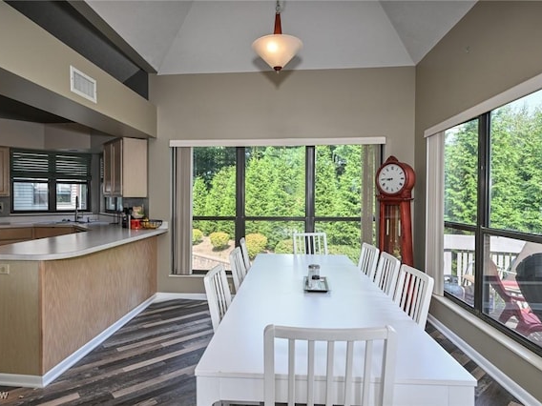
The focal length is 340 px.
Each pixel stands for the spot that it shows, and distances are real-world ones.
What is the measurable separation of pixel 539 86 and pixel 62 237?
4.13m

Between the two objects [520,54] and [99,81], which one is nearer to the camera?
[520,54]

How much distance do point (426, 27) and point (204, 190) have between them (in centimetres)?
320

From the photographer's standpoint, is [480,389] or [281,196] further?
[281,196]

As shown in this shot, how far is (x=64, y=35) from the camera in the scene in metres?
3.63

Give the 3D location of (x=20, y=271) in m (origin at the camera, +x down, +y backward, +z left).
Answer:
(0.49, -2.38, 1.81)

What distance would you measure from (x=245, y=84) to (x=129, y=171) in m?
1.89

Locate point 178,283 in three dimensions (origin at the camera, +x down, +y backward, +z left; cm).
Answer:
(109, -451, 124)

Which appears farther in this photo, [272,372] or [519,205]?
[519,205]

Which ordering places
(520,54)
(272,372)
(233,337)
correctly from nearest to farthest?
(272,372)
(233,337)
(520,54)

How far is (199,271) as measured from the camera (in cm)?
462

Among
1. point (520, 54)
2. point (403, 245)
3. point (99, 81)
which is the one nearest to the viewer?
point (520, 54)

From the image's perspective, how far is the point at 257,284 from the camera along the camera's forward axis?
2.36 metres

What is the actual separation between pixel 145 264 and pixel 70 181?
303 centimetres

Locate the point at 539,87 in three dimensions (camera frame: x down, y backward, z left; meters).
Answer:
(-0.74, -2.20, -1.71)

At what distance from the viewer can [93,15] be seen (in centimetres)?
286

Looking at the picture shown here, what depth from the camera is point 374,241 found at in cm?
436

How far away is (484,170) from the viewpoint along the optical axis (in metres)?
2.92

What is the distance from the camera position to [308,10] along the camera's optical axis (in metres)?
3.97

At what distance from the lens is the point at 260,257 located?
130 inches

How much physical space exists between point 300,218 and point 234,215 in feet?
2.93

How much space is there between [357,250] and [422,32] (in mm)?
2637

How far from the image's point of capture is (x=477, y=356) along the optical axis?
2.84 meters
